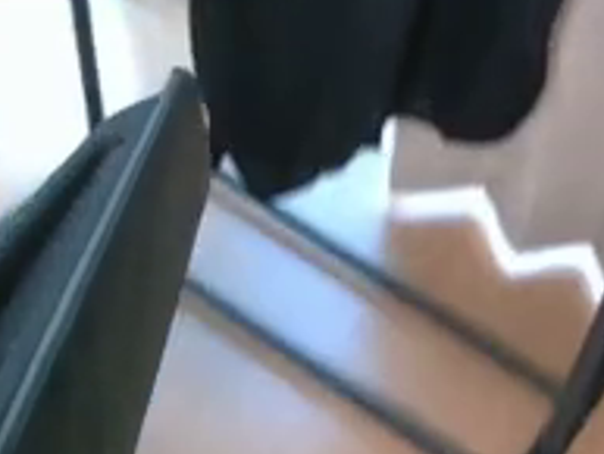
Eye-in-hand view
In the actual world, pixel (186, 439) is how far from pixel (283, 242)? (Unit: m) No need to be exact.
Roughly 0.3 meters
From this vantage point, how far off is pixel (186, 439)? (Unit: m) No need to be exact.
Roughly 1.3 meters
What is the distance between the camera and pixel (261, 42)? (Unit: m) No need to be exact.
Roughly 0.9 meters
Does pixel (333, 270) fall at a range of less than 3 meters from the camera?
Yes
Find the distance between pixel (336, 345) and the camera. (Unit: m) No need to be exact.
Roughly 1.3 meters
